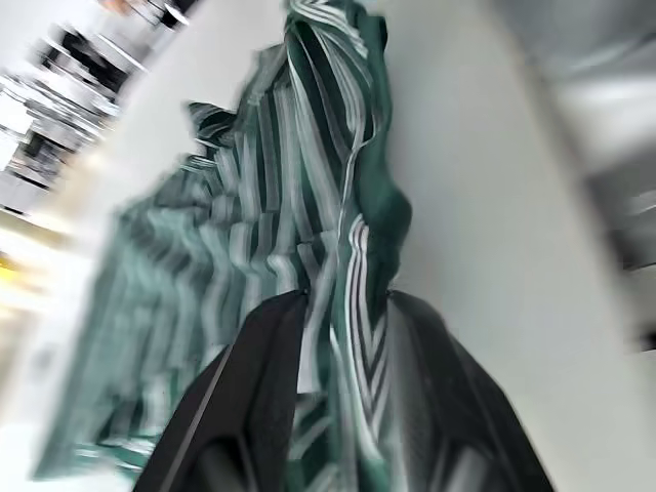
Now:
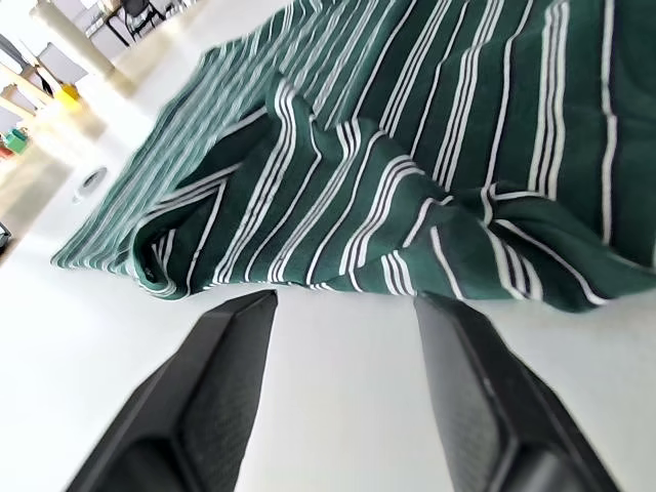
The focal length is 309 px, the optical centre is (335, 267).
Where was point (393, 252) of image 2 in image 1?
moved
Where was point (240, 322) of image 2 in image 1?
on the gripper
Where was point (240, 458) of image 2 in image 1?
on the gripper
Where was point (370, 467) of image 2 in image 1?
out of view
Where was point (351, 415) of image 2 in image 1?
out of view
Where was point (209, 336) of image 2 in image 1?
on the gripper
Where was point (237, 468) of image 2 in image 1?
on the gripper
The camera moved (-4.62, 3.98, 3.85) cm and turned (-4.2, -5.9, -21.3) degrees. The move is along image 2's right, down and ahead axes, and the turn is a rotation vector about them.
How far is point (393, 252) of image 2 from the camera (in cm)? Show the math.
Same point in image 1: it moved, so can't triangulate
Depth by eye ≈ 13.7 cm
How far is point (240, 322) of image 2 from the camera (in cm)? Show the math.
Same point in image 1: it moves with the camera, so can't triangulate
Depth by eye ≈ 7.4 cm
